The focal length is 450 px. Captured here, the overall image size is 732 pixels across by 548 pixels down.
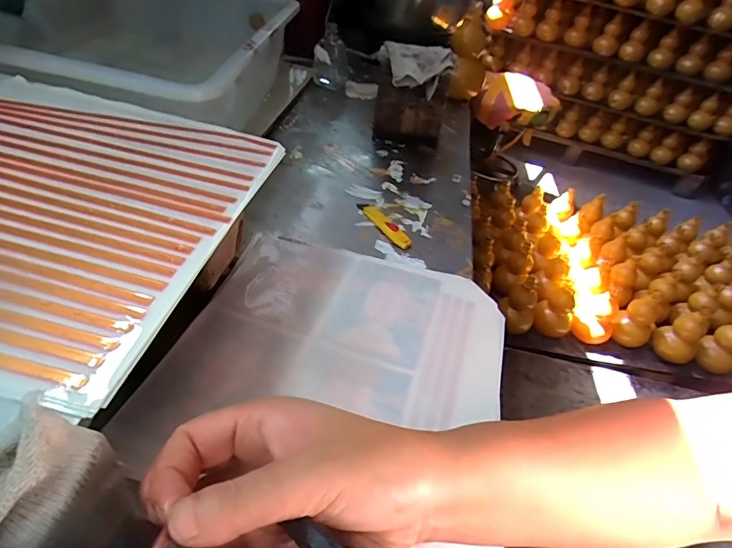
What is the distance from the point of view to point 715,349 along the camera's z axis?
3.702 feet

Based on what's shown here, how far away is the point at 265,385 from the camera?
0.388 m

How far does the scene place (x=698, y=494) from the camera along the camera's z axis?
26.7cm

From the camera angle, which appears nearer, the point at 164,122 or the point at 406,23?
the point at 164,122

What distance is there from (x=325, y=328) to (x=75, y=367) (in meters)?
0.238

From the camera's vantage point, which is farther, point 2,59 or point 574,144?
point 574,144

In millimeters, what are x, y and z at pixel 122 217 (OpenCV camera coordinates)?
(-171, -39, 319)

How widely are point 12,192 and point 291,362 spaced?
245 mm

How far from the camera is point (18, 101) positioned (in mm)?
412

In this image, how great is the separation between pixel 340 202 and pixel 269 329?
0.245 m

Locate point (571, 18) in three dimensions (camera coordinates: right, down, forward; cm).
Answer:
(78.8, -97.9, 173.9)

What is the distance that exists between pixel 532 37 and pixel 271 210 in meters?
1.770

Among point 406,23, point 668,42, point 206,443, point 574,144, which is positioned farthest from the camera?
point 574,144

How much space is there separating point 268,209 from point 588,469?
18.14 inches

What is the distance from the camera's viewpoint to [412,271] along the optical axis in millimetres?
523

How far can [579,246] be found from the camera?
1299mm

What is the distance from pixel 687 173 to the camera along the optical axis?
2036 millimetres

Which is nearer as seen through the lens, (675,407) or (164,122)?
(675,407)

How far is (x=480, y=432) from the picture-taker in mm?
249

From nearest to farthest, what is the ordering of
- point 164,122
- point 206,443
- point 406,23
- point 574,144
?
point 206,443 → point 164,122 → point 406,23 → point 574,144

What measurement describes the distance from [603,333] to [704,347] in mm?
254

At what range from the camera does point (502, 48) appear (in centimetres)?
194.4

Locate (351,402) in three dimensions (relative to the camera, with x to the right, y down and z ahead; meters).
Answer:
(-0.013, 0.110, 0.388)
